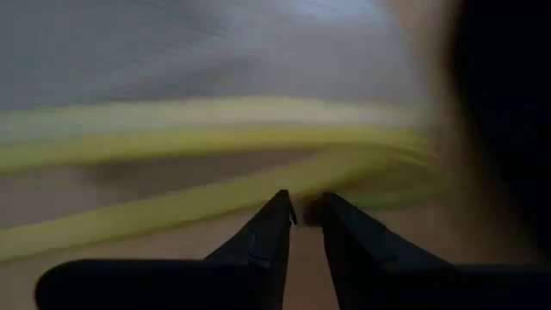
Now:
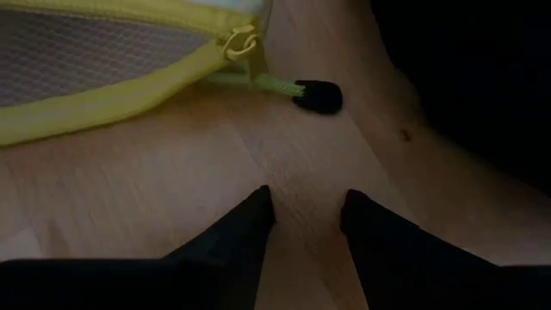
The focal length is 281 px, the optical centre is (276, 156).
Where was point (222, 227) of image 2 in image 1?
on the gripper
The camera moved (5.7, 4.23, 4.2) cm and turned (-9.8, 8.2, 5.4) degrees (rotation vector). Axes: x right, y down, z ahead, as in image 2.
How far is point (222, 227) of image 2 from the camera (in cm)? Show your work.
Same point in image 1: it moves with the camera, so can't triangulate
Depth ≈ 7.4 cm
